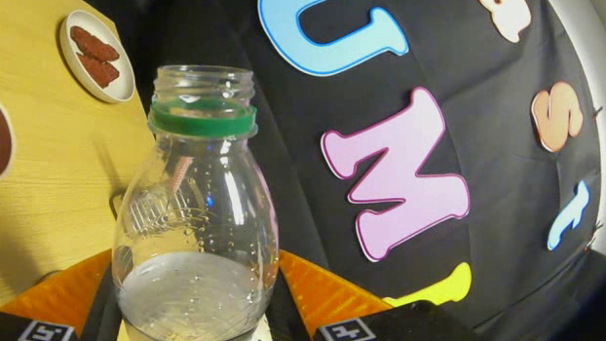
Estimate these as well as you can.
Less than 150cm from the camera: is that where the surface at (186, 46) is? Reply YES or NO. YES.
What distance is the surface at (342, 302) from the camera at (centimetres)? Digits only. 10.4
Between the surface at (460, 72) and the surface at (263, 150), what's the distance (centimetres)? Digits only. 50.9
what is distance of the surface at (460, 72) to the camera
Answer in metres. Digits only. 0.662
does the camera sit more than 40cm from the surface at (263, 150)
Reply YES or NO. YES.
